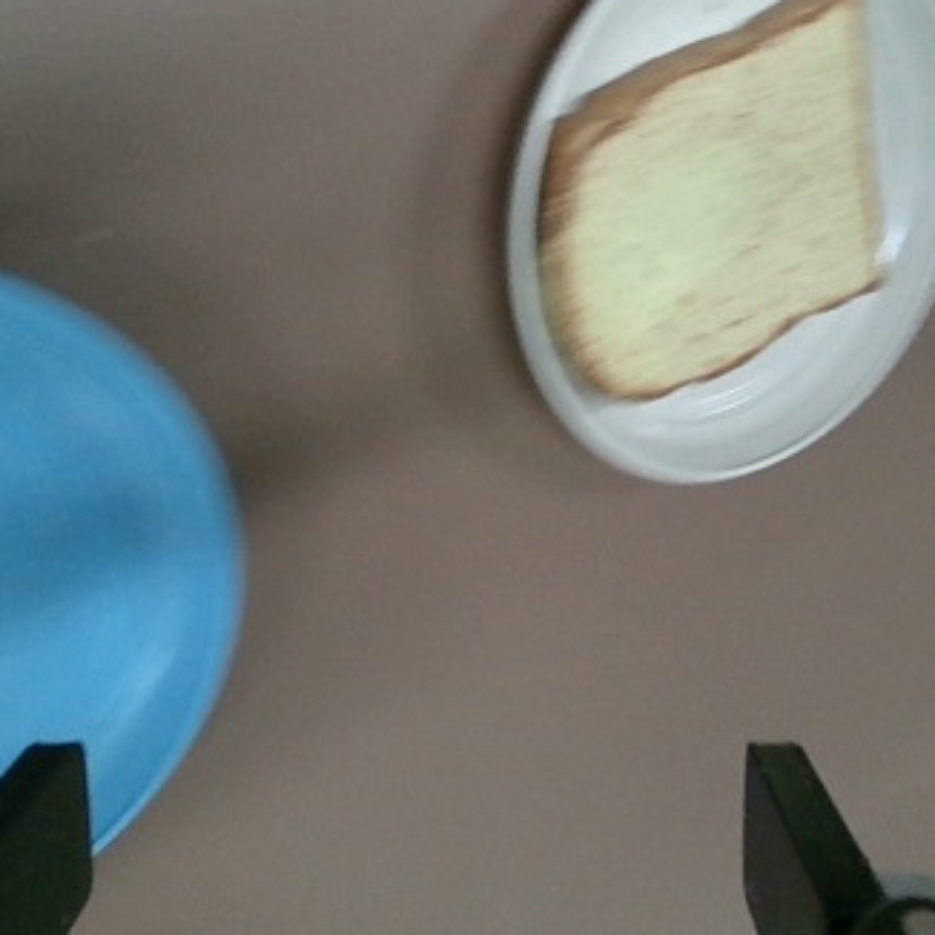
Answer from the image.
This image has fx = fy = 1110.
> Is the slice located at x=706, y=205 within a radius of 21 inches around the gripper fingertips? Reply YES or NO.
YES
